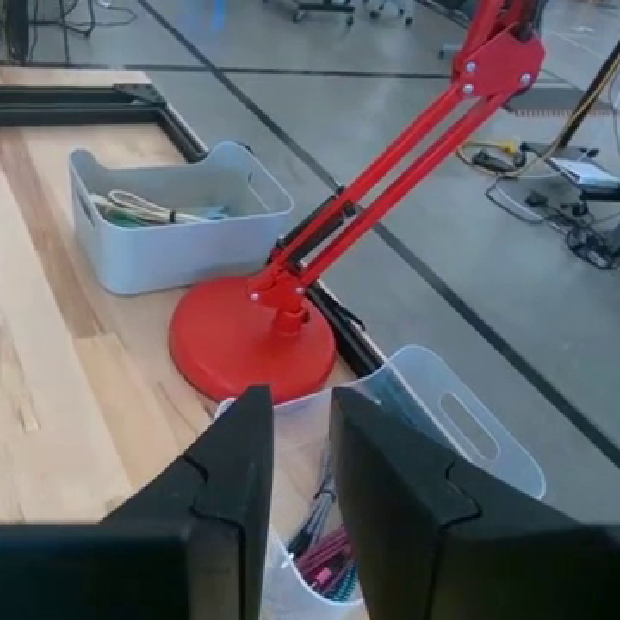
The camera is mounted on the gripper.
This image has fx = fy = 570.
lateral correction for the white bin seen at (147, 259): left
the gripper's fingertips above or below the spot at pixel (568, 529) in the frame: above
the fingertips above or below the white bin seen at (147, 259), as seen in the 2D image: below
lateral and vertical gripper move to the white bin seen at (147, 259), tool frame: 10.1 cm to the left, 7.4 cm down
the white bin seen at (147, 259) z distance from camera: 49.9 cm
